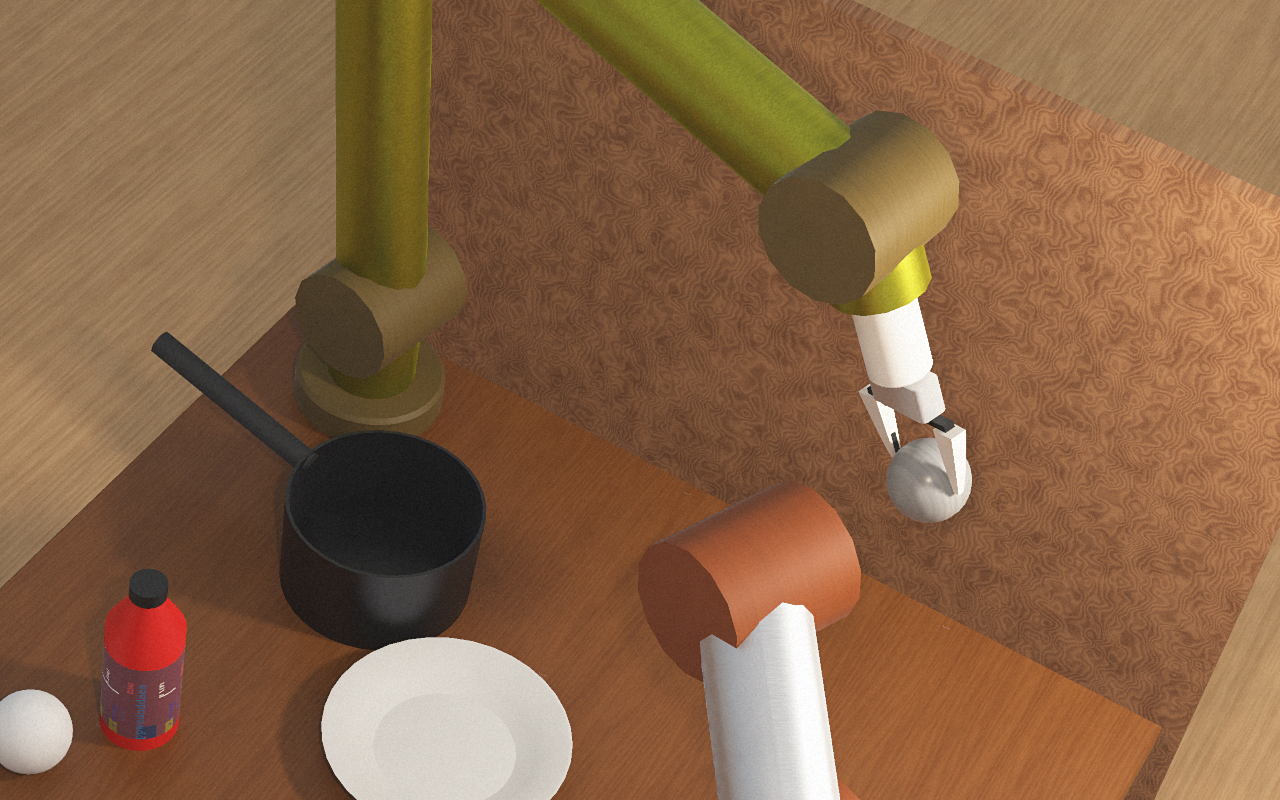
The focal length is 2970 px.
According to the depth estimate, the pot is 2.61 metres from the camera.
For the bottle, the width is 0.06 metres.
